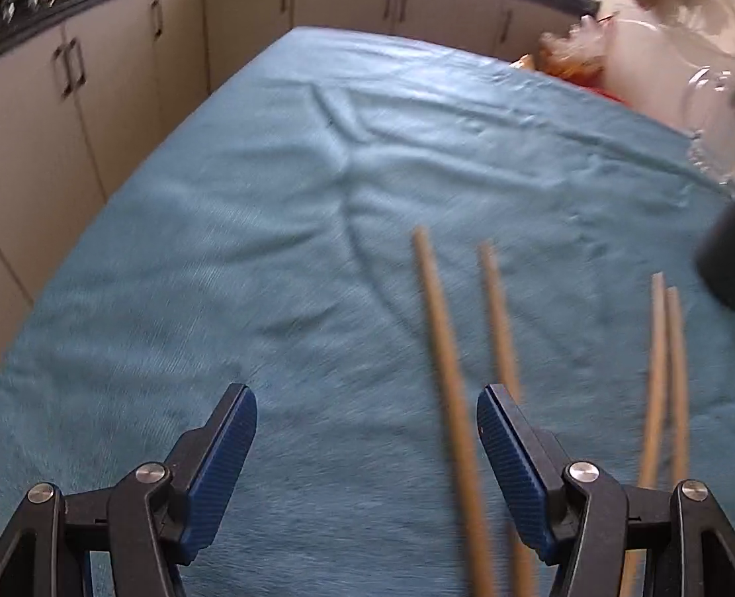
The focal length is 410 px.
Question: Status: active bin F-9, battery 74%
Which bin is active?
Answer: The active bin is F-9.

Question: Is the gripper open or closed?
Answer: Open

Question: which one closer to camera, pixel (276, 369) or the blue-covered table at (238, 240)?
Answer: Pixel (276, 369)

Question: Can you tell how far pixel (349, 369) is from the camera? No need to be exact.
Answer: About 7 in

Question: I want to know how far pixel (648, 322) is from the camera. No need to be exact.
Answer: About 8 in

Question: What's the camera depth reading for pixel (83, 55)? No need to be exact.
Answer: About 27 in

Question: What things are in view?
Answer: There are four thin wooden sticks, a blue cloth-covered table, cabinets, a clear glass-like object, a dark object, a crinkled plastic bag and gripper fingers.

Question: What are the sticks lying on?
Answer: The thin wooden sticks are lying on the blue cloth.

